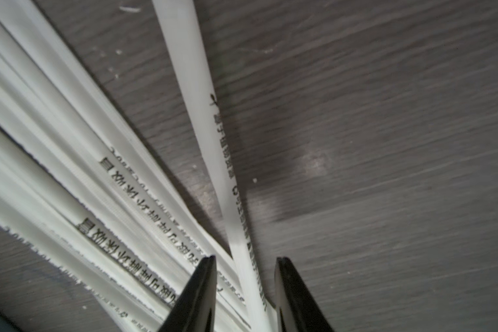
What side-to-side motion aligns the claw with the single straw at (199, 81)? For the single straw at (199, 81): 2.1 cm to the left.
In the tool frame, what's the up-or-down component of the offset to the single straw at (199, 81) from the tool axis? A correction of 7.0 cm up.
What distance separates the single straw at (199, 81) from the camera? The single straw at (199, 81) sits about 8.4 cm away.
